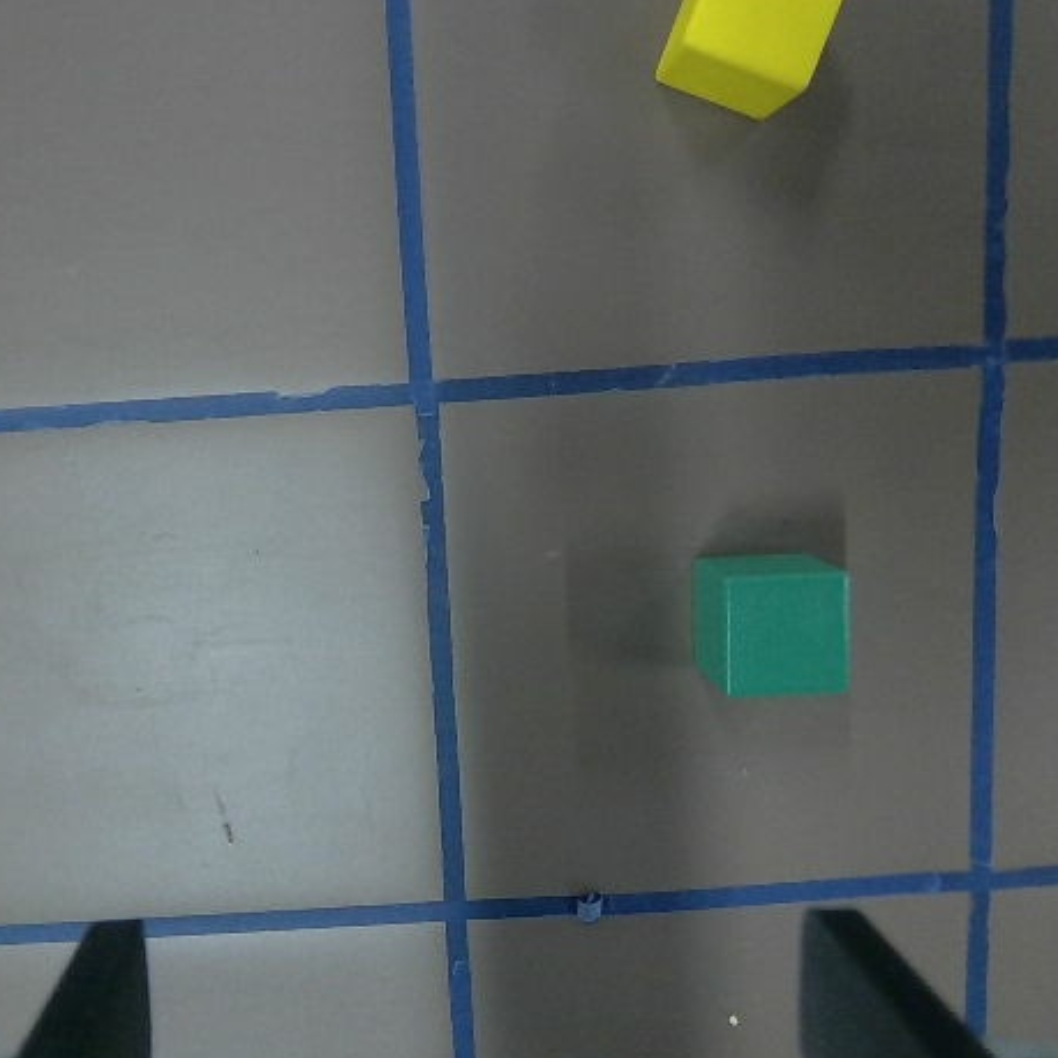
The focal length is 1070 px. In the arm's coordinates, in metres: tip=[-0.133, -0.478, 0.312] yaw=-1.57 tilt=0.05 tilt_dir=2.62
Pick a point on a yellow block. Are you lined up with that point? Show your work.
Yellow block: pixel (742, 51)
Spot straight below the gripper: (429, 576)
Offset right in the image ~ 0.114 m
Offset up in the image ~ 0.203 m
Image right, in the arm's axes = (cos(yaw), sin(yaw)) = (cos(-1.57), sin(-1.57)) = (0.001, -1.000)
Image up, in the arm's axes = (-sin(yaw), cos(yaw)) = (1.000, 0.001)
Move = offset right * image right + offset up * image up = 0.114 * (0.001, -1.000) + 0.203 * (1.000, 0.001) = (0.203, -0.114) m
Target = tip + move = (-0.133, -0.478) + (0.203, -0.114) = (0.070, -0.592) m
Distance to move = sqrt(0.203**2 + (-0.114)**2) = 0.233 m
Lined up (within 0.02 m)? 0.233 >= 0.02, so no
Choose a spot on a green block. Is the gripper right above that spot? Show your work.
Green block: pixel (770, 608)
Spot straight below the gripper: (429, 576)
Offset right in the image ~ 0.135 m
Offset up in the image ~ -0.006 m
Image right, in the arm's axes = (cos(yaw), sin(yaw)) = (cos(-1.57), sin(-1.57)) = (0.001, -1.000)
Image up, in the arm's axes = (-sin(yaw), cos(yaw)) = (1.000, 0.001)
Move = offset right * image right + offset up * image up = 0.135 * (0.001, -1.000) + (-0.006) * (1.000, 0.001) = (-0.006, -0.135) m
Target = tip + move = (-0.133, -0.478) + (-0.006, -0.135) = (-0.139, -0.613) m
Distance to move = sqrt((-0.006)**2 + (-0.135)**2) = 0.135 m
Lined up (within 0.02 m)? 0.135 >= 0.02, so no
